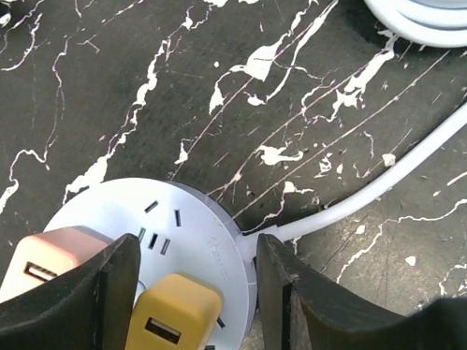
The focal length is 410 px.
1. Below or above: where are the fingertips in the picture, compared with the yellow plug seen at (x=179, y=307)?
The fingertips appear above the yellow plug seen at (x=179, y=307) in the picture.
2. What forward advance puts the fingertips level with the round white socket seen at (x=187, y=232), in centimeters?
Estimated 2.0 centimeters.
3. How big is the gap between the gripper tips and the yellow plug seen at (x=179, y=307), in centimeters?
2.4 centimeters from the fingertips.
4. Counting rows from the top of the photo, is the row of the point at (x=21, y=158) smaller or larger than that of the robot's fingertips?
The row number is smaller for the point at (x=21, y=158).
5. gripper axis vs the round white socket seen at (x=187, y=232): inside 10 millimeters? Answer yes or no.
No.
